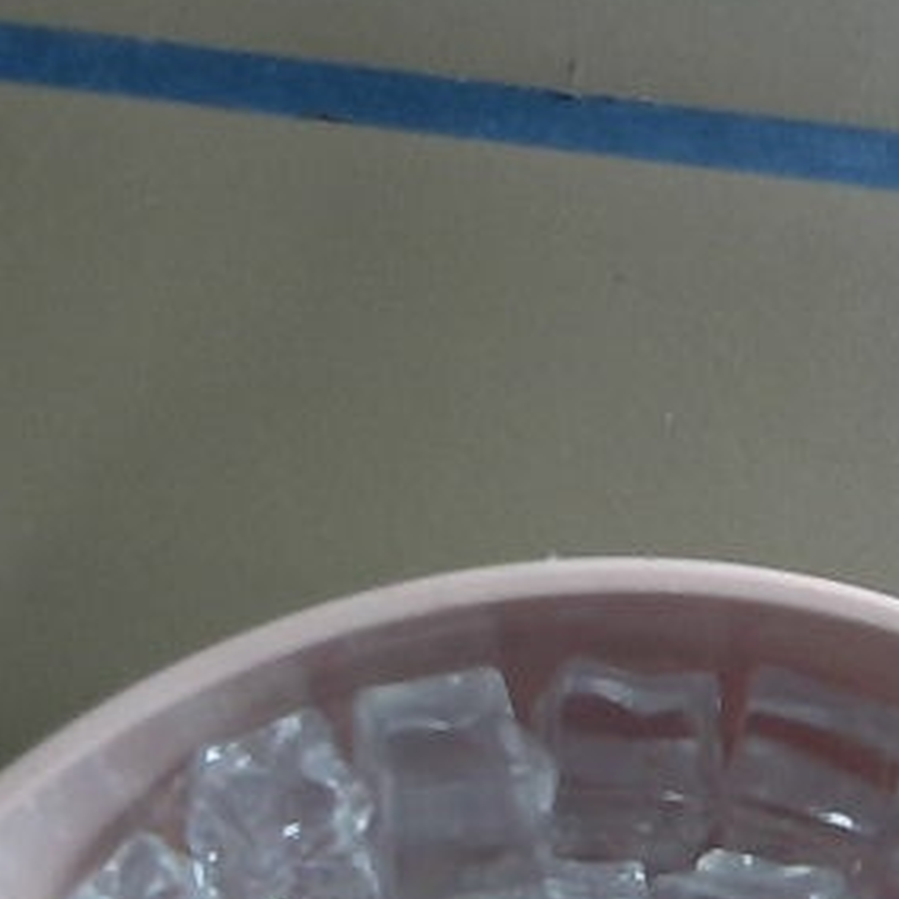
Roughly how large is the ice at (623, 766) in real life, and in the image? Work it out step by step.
Physical span ≈ 2.4 cm
Edge pixels: (613, 858), (634, 675)
Span in the image = sqrt((634 - 613)^2 + (858 - 675)^2) = 184 px
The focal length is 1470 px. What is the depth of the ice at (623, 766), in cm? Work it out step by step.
Distance = focal length * physical span / span in the image = 1470 * 2.4 / 184 = 19.2 cm
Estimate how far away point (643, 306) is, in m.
0.254
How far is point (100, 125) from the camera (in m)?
0.251
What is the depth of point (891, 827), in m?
0.199
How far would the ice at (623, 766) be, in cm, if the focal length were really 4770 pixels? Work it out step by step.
Distance = focal length * physical span / span in the image = 4770 * 2.4 / 184 = 62.2 cm
